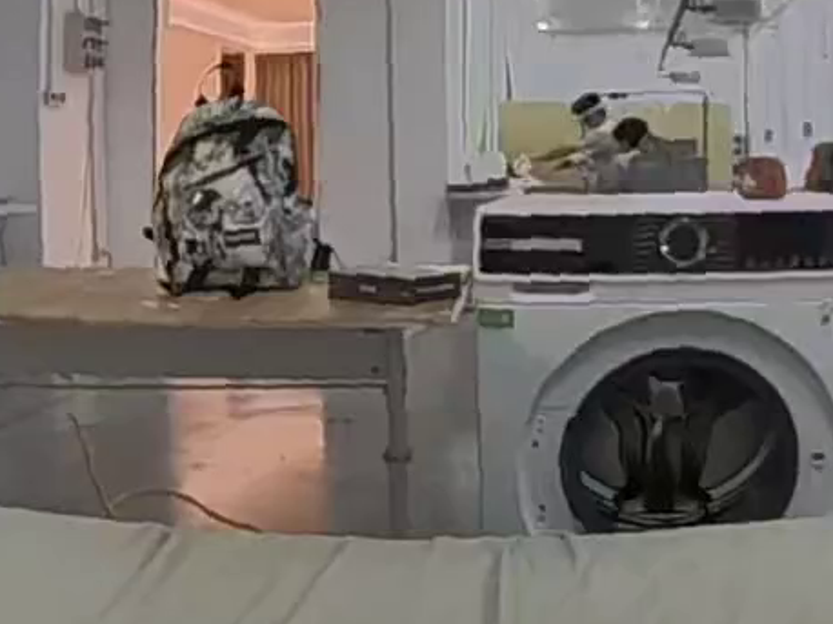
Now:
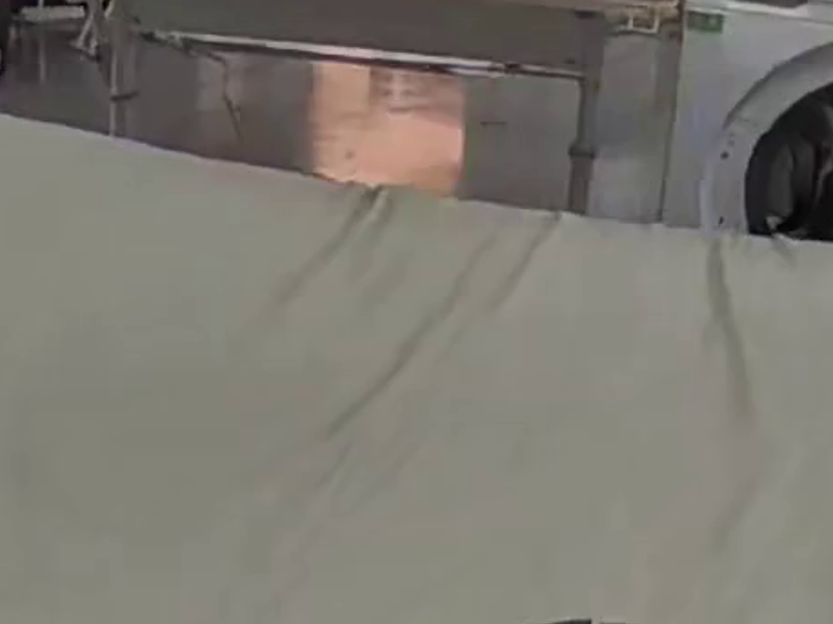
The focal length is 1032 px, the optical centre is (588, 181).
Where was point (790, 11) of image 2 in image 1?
[577, 297]
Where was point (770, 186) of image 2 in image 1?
[596, 461]
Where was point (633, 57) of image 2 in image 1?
[436, 358]
